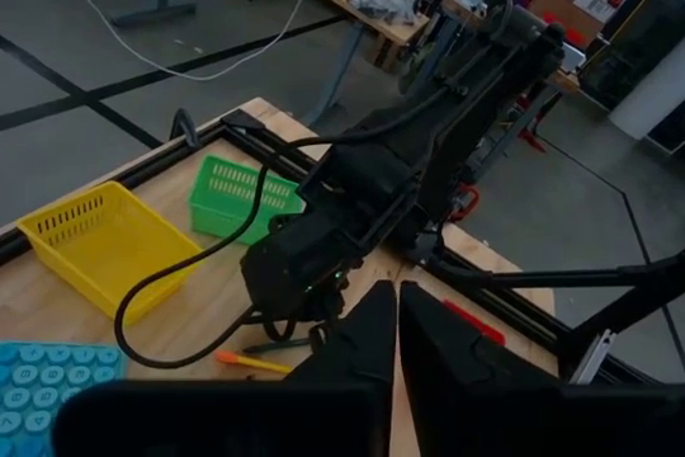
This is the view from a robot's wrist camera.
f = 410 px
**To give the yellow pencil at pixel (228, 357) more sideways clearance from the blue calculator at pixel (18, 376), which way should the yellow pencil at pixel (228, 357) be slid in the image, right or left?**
right

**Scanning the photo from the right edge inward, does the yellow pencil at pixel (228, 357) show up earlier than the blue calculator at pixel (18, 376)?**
yes

